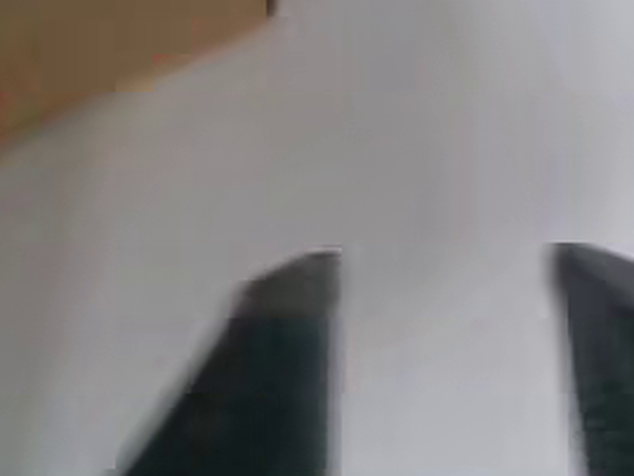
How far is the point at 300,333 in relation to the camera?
79 millimetres

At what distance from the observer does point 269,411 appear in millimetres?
72

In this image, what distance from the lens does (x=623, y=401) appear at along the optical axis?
73 millimetres

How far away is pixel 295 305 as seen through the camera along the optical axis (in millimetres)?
82
